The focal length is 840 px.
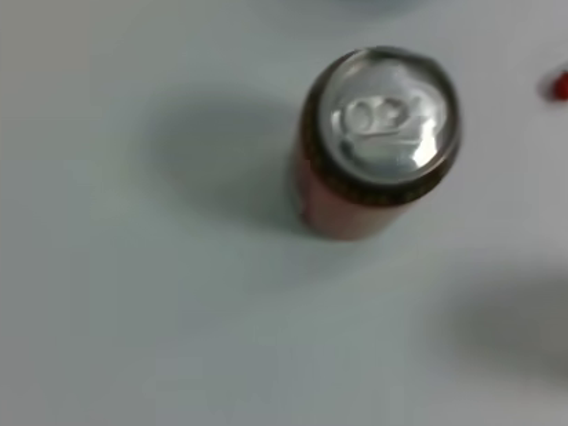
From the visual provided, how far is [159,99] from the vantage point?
1.421 ft

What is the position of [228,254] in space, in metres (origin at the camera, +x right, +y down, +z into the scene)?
(-0.028, 0.021, 0.416)

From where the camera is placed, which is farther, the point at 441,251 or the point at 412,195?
the point at 441,251

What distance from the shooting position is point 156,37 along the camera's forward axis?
1.449ft

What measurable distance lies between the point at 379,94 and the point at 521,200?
159 millimetres

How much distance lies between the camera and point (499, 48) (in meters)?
0.452

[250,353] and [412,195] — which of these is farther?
[250,353]

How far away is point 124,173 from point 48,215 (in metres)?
0.043

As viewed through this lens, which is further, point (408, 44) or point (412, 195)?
point (408, 44)

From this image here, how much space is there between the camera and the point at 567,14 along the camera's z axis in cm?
46.1

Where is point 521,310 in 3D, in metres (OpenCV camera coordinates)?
(0.118, 0.048, 0.419)

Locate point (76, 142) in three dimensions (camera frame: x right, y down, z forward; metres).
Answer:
(-0.105, -0.036, 0.425)

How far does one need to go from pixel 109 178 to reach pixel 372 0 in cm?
17.0

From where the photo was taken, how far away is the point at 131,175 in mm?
422

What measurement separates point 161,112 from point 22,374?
0.146 meters

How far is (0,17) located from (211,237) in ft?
0.530

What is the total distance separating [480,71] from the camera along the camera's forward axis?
0.448 meters

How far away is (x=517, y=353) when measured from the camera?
1.358 feet

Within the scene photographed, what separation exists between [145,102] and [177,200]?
0.180 feet

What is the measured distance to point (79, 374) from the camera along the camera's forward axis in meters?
0.397

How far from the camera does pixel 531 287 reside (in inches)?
16.63
